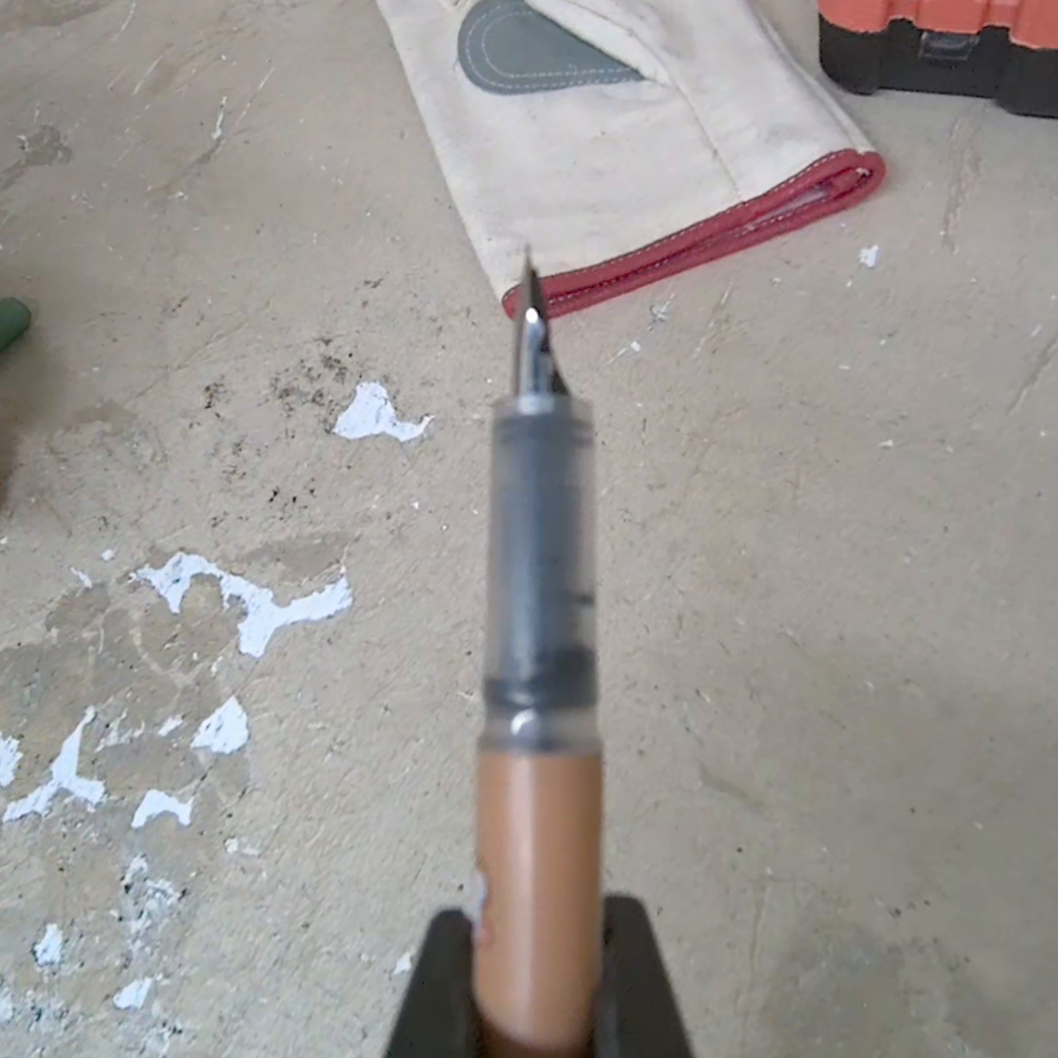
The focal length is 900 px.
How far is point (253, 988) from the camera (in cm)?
20.5
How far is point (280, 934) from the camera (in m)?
0.210
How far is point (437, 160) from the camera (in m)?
0.326
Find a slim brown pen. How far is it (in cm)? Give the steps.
Position in the image: (536, 944)
Endpoints: (477, 763), (601, 765)
Apparent size = sqrt((601 - 477)^2 + (765 - 763)^2) = 124 px
Real size ≈ 1.1 cm
Distance = focal length * real size / apparent size = 900 * 1.1 / 124 = 8.0 cm
